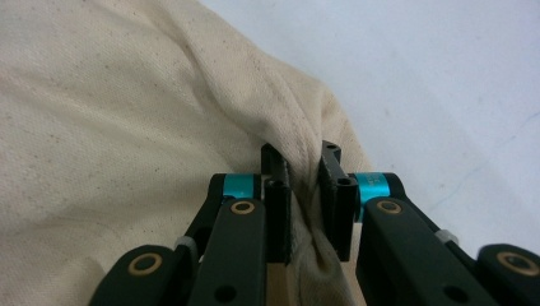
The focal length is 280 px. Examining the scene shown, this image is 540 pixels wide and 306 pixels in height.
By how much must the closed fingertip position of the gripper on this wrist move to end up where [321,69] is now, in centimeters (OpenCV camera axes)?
(1.4, -4.4, 1.3)

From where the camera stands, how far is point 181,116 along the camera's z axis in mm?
97

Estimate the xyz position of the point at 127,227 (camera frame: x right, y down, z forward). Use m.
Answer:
(-0.049, 0.026, 0.094)

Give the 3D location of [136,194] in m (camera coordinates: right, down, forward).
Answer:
(-0.045, 0.014, 0.094)

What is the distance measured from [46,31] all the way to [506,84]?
194 millimetres

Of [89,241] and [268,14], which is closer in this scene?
[89,241]

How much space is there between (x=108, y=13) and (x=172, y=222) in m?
0.076

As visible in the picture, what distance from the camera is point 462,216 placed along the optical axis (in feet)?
0.400

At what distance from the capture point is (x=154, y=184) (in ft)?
0.308

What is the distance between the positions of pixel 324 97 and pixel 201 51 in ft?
0.151

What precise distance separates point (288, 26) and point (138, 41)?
0.215 ft

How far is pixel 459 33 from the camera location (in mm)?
134

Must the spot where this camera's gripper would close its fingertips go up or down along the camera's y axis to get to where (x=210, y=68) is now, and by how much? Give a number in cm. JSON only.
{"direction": "up", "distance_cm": 3.5}

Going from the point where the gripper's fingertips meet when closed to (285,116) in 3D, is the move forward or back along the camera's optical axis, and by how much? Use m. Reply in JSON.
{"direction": "back", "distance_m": 0.020}

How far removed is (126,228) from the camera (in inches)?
3.70

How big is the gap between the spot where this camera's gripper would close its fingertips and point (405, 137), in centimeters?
5.5

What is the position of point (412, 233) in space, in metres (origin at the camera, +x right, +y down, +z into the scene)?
(0.031, 0.018, 0.061)

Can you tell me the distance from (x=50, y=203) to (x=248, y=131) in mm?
69

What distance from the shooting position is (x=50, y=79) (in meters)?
0.093

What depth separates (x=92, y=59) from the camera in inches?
3.70

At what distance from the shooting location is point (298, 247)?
8.8 centimetres

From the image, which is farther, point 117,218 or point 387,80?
point 387,80

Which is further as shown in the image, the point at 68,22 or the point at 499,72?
the point at 499,72

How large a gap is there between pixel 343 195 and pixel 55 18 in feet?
0.371

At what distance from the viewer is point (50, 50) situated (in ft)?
0.306
